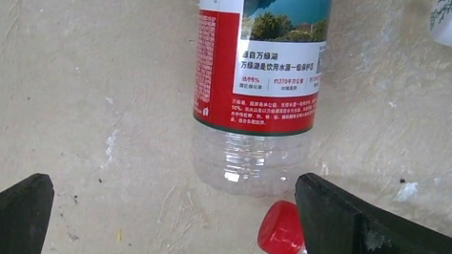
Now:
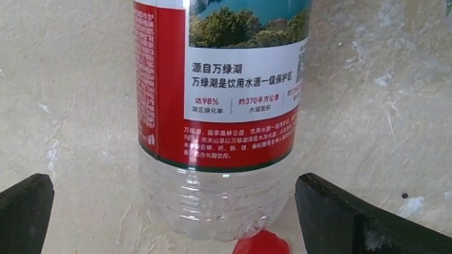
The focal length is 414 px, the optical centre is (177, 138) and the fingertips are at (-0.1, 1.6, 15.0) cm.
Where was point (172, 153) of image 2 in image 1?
[222, 119]
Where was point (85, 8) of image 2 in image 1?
[153, 20]
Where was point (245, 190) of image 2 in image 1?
[276, 152]
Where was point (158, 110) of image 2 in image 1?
[213, 87]
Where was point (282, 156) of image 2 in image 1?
[304, 129]
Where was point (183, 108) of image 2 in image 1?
[233, 84]
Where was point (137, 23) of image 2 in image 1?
[202, 25]
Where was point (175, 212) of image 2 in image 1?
[221, 168]
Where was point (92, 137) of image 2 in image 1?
[147, 126]
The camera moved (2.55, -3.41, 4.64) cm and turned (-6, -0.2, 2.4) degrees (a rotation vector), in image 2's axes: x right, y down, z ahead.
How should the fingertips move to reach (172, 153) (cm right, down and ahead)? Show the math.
Match in image 1: (222, 119)
Lens distortion: small
With the camera's turn undone = (222, 119) rotated by (6, 0.2, -2.4) degrees = (222, 73)
Disparity in y = 73 - 153 = -80 px
Pixels from centre = 73 - 138 = -65 px
Depth = (focal length * move down - pixels from centre * move ahead) / disparity = (414 * (-3.41) - (-65) * 4.64) / (-80) = (-1411.74 - (-301.6)) / (-80) = -1110.14 / (-80) = 13.9 cm
Right of the camera = (x - centre x) * depth / focal length = (172 - 177) * 13.9 / 414 = -0.2 cm
Down from the camera = (y - centre y) * depth / focal length = (153 - 138) * 13.9 / 414 = 0.5 cm
Offset = (right, down, depth) - fingertips = (-0.2, 0.5, 13.9) - (-0.1, 1.6, 15.0) = (-0.1, -1.1, -1.1) cm
Between the fingers? maybe
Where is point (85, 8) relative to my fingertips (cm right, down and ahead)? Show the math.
Match in image 1: (153, 20)
Lens distortion: small
With the camera's turn undone = (153, 20) rotated by (6, 0.2, -2.4) degrees = (148, -27)
Disparity in x = 148 - 85 = 63 px
Pixels from centre = 148 - 177 = -29 px
Depth = (focal length * move right - pixels from centre * move ahead) / disparity = (414 * 2.55 - (-29) * 4.64) / 63 = (1055.7 - (-134.56)) / 63 = 1190.26 / 63 = 18.9 cm
Right of the camera = (x - centre x) * depth / focal length = (85 - 177) * 18.9 / 414 = -4.2 cm
Down from the camera = (y - centre y) * depth / focal length = (8 - 138) * 18.9 / 414 = -5.9 cm
Offset = (right, down, depth) - fingertips = (-4.2, -5.9, 18.9) - (-0.1, 1.6, 15.0) = (-4.1, -7.5, 3.9) cm
Between the fingers? no
